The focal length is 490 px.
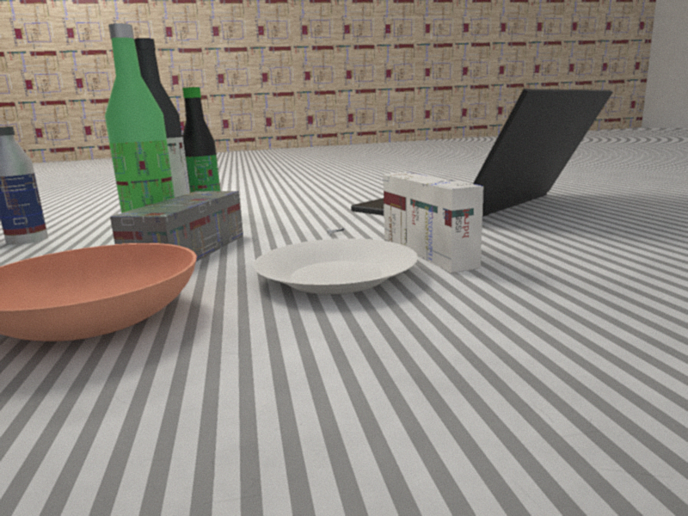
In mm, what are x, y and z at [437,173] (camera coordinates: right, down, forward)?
(273, -247, 1444)

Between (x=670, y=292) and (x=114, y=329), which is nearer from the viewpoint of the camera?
(x=114, y=329)

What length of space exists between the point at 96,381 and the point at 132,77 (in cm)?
47.3

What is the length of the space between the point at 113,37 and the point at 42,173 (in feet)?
5.721

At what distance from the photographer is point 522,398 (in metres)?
0.300

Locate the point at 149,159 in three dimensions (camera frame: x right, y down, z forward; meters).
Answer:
(-0.268, -0.135, 0.679)

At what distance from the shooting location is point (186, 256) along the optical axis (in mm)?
497

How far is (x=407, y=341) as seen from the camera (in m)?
0.383

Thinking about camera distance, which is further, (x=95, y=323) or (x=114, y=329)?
(x=114, y=329)

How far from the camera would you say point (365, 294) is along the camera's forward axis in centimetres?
48.8

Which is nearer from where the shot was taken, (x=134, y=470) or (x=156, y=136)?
(x=134, y=470)

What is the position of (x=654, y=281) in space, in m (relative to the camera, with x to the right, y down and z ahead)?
(0.306, 0.023, 0.486)

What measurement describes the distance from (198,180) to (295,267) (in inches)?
15.42

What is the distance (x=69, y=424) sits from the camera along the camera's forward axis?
0.971 ft

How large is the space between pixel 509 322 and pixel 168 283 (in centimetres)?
28.4

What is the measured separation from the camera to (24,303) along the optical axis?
0.465 m

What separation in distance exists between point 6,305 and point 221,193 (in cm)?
33.9

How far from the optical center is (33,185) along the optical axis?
0.782 m

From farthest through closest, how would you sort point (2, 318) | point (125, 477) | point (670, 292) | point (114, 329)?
point (670, 292) → point (114, 329) → point (2, 318) → point (125, 477)

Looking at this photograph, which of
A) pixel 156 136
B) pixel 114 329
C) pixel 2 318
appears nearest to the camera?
pixel 2 318

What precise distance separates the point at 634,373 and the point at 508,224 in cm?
46.1

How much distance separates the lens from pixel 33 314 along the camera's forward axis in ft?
1.160

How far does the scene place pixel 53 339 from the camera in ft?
1.264
